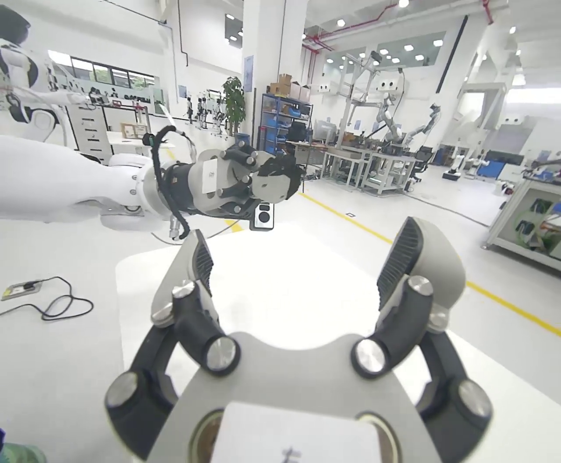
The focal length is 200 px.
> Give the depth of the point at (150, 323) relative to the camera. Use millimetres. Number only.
379
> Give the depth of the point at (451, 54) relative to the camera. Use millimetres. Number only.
4573
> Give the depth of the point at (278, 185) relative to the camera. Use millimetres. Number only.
195
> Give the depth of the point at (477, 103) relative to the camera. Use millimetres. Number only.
4707
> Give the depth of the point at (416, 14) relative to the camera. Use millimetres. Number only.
4610
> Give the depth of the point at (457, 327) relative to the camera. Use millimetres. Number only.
1362
